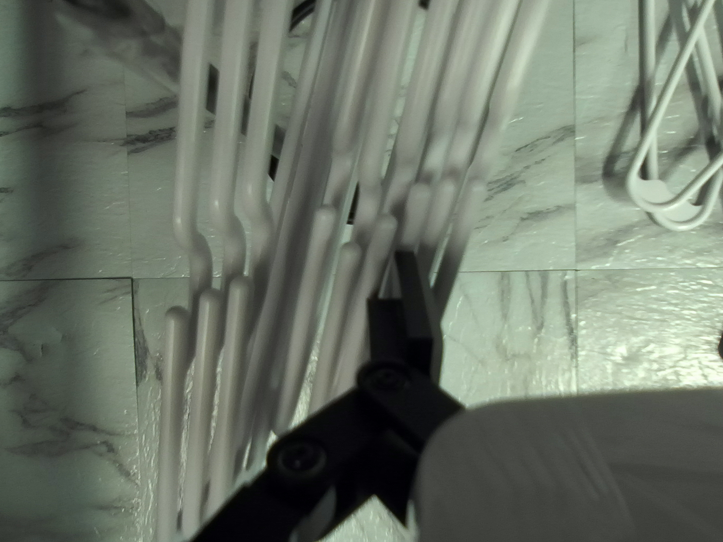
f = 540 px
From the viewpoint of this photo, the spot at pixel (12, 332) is 16 inches away.
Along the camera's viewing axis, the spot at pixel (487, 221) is 14 inches out.
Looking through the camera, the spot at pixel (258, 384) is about 7 inches away.
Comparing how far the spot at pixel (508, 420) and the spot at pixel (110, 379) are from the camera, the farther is the spot at pixel (110, 379).
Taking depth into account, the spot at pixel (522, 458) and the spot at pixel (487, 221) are 12 inches apart.
